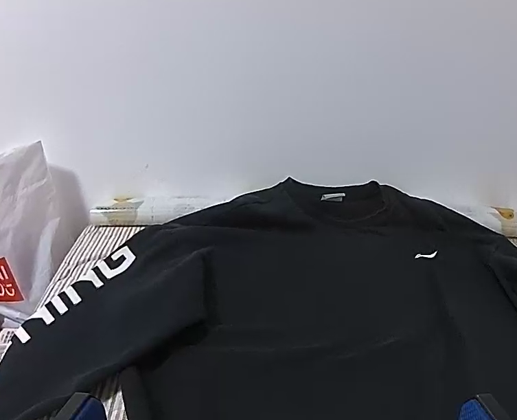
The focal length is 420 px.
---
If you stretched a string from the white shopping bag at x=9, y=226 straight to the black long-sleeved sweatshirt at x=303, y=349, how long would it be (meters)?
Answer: 0.505
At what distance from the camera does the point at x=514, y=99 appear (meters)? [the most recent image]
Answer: 0.662
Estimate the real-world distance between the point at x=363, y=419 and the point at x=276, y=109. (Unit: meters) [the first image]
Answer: 0.492
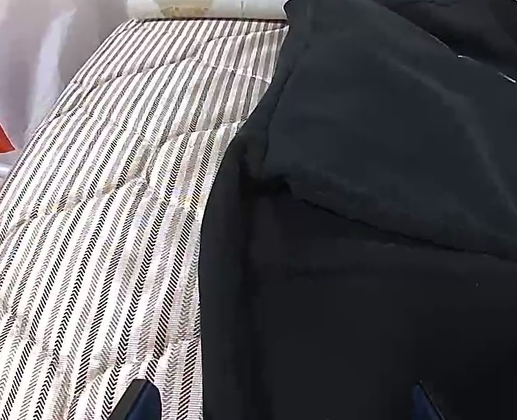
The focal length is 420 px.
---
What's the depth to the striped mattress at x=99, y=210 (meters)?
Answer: 0.213
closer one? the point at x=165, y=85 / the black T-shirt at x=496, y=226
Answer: black T-shirt at x=496, y=226
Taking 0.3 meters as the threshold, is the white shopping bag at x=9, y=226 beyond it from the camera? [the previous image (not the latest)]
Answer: yes
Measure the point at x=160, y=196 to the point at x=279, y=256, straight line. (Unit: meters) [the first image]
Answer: 0.258
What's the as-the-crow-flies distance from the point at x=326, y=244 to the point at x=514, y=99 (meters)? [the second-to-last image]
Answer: 0.453
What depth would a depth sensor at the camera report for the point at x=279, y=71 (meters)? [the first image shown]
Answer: 0.650
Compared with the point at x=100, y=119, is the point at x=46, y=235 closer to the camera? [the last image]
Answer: yes
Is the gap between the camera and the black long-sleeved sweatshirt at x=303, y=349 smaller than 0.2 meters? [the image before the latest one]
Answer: no
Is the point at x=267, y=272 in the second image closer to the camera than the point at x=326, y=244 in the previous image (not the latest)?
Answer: yes
